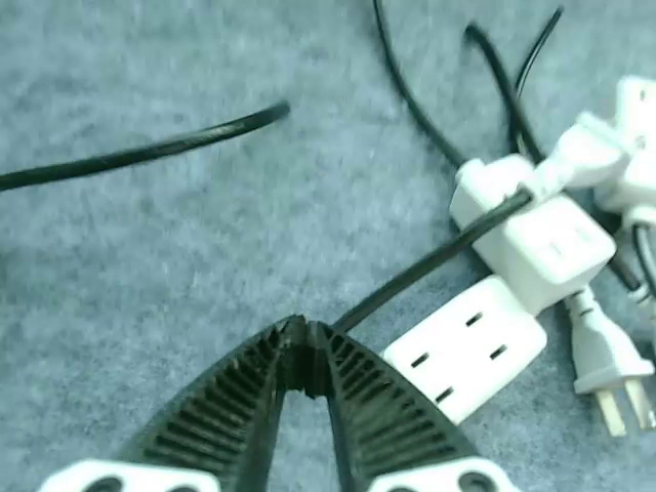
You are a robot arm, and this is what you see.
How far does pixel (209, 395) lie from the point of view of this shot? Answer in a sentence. The distance between the lens and pixel (209, 395) is 93 mm.
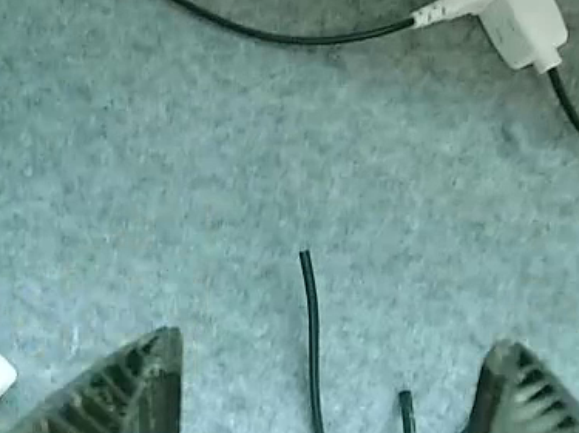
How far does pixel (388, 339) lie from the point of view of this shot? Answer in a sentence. The distance between the lens and pixel (388, 339) is 306 mm.
